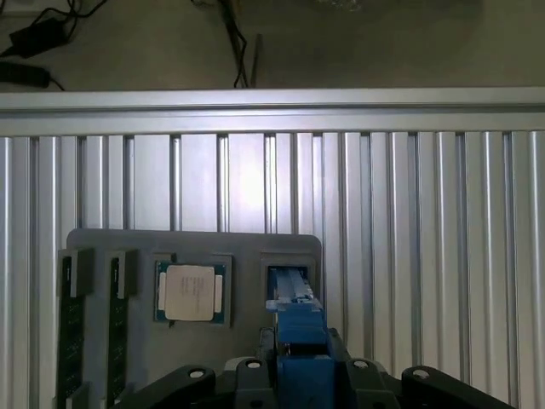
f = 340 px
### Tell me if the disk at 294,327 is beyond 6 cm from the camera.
Yes

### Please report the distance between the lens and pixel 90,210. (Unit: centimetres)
About 27.8 cm from the camera.

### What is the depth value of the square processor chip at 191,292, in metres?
Around 0.256 m.

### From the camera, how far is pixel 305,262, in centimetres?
Estimated at 25.3 cm.

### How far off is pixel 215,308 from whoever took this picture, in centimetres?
Maybe 25.7 cm.

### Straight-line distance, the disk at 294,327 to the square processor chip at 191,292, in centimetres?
roughly 16.3 cm

